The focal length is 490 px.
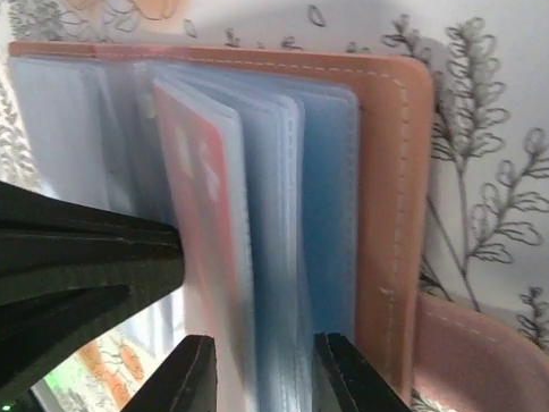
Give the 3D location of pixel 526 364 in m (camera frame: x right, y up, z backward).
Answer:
(0.039, -0.025, -0.077)

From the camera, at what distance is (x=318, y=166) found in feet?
0.285

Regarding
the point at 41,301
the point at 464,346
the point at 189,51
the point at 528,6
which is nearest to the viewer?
the point at 528,6

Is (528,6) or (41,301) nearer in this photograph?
(528,6)

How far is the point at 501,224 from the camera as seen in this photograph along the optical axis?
0.244 ft

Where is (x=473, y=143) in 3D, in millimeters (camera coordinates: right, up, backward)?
(30, 9, -73)

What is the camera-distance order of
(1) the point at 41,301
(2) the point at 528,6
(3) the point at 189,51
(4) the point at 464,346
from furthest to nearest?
1. (1) the point at 41,301
2. (3) the point at 189,51
3. (4) the point at 464,346
4. (2) the point at 528,6

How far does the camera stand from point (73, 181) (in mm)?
152

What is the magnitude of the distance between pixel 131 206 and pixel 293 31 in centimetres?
7.4

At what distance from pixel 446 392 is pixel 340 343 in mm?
22

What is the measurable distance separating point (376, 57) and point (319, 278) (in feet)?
0.140

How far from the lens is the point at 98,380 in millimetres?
258

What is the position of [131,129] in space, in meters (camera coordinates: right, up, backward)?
(-0.038, 0.020, -0.126)

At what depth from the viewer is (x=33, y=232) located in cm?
11.3

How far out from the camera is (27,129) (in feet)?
0.536

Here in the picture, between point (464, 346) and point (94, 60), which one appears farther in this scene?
point (94, 60)

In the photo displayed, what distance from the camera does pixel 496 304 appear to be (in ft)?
0.260

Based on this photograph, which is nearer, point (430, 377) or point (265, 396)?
point (430, 377)

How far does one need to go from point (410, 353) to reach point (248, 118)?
52mm

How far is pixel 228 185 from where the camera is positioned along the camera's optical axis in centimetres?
9.4

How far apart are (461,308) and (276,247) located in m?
0.035

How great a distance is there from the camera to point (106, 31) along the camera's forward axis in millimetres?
137
